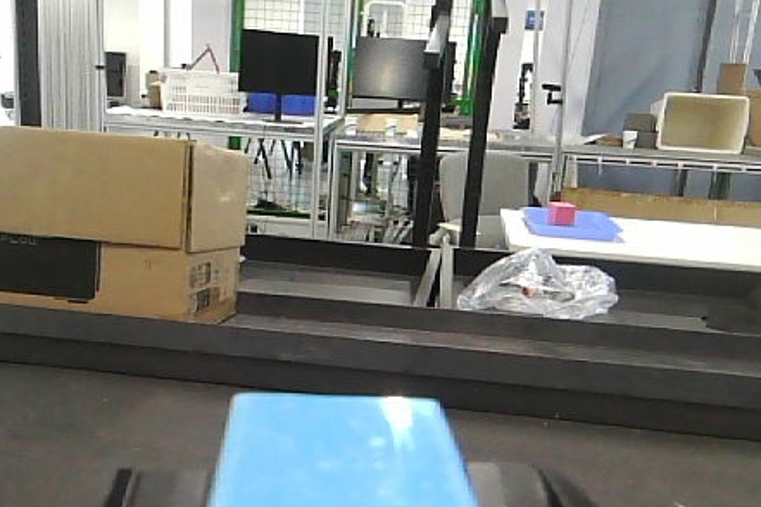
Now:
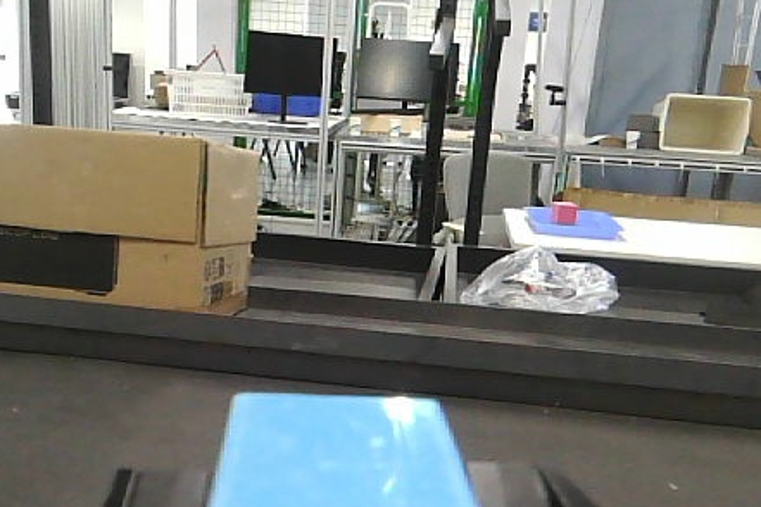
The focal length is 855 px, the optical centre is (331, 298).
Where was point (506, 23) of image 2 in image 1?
[503, 20]
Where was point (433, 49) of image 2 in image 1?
[429, 47]
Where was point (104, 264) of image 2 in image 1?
[85, 270]
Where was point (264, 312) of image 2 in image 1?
[253, 319]
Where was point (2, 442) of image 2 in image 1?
out of view
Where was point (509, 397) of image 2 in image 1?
[507, 408]
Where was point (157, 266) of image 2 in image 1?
[141, 272]
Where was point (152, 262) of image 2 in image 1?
[135, 269]
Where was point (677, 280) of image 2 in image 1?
[677, 283]
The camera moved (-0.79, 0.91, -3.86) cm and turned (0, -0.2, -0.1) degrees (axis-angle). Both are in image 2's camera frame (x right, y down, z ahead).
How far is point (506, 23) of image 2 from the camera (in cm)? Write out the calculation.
In image 1: (503, 20)
Lens distortion: small
Corrected for the turn = (503, 20) rotated by (0, 0.2, 0.1) degrees = (507, 20)
Shift in y = 20 - 23 = -3 px, too small to triangulate
Depth by eye ≈ 166.3 cm
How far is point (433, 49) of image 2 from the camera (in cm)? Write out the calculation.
In image 1: (429, 47)
Lens distortion: small
Corrected for the turn = (429, 47) rotated by (0, 0.2, 0.1) degrees = (432, 47)
Shift in y = 47 - 49 = -2 px, too small to triangulate
Depth by eye ≈ 161.9 cm
